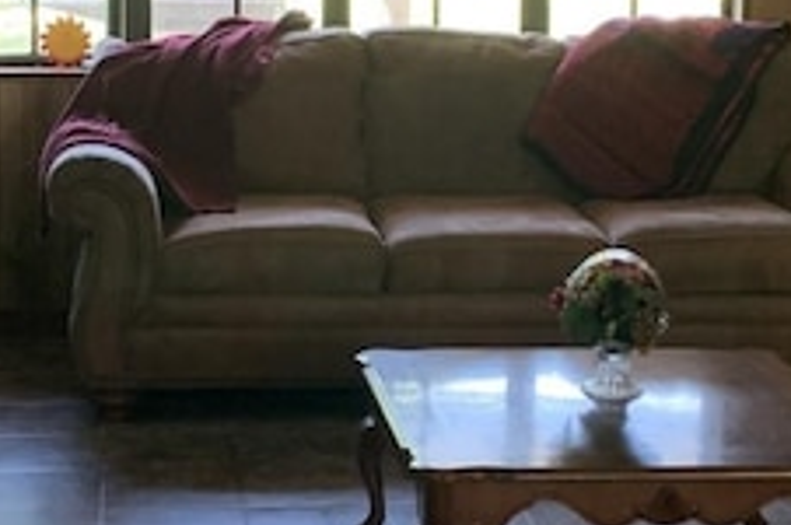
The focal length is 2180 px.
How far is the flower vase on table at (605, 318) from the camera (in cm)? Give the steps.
Edge pixels: (611, 246), (611, 408)
Real span ≈ 30.6 cm
Span in pixels = 408 - 246 = 162 px
Depth = focal length * real span / span in pixels = 2180 * 30.6 / 162 = 411.8 cm
